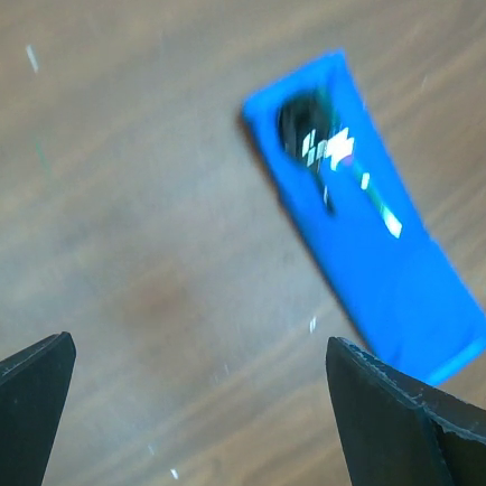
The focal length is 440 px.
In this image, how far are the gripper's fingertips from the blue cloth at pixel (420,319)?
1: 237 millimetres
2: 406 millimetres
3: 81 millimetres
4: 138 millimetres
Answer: 1
